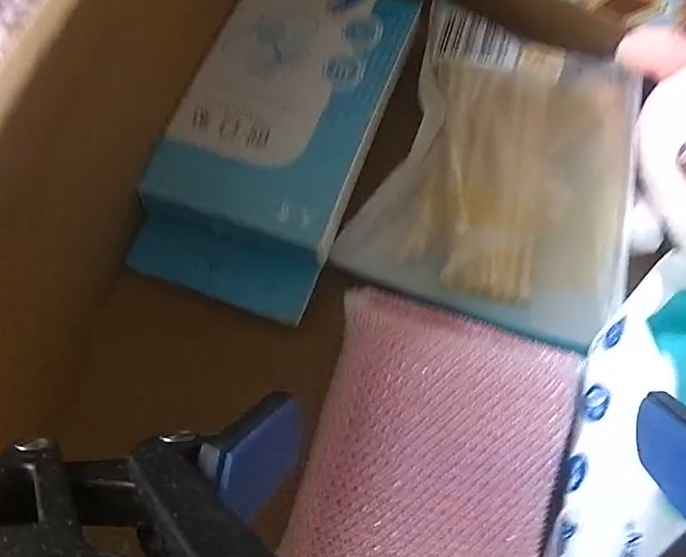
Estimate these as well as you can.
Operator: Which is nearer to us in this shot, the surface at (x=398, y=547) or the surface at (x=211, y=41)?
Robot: The surface at (x=398, y=547)
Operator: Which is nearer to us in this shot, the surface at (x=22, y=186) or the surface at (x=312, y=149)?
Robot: The surface at (x=22, y=186)
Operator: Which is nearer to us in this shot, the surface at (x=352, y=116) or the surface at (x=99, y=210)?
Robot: The surface at (x=99, y=210)
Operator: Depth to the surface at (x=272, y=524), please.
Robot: 21.4 centimeters
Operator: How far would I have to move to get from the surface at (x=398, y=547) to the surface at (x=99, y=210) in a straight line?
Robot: 14.2 centimeters
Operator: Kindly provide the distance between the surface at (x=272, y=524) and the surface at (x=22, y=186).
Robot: 13.4 centimeters
